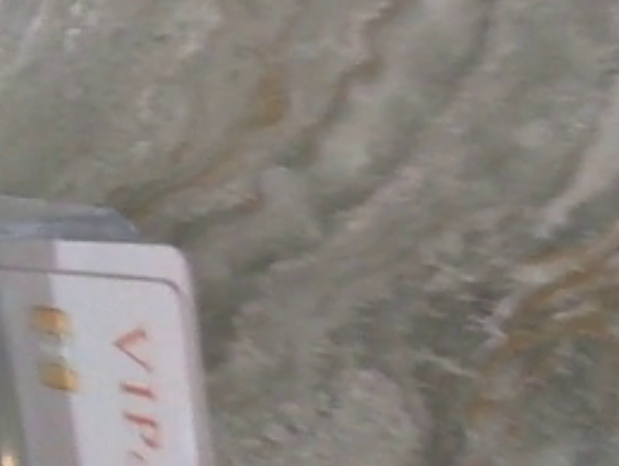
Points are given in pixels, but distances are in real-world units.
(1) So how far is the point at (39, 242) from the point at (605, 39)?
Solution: 13.1 cm.
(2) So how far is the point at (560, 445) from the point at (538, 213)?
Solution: 5.3 cm.
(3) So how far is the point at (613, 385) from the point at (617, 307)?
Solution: 1.8 cm.
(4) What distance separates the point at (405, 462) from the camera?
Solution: 19.8 cm.
